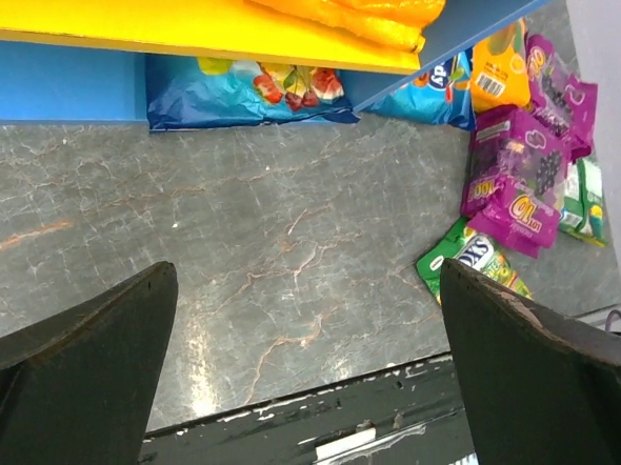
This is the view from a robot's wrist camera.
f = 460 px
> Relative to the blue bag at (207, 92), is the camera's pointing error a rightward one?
yes
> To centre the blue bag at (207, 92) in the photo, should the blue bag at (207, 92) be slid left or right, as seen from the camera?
right
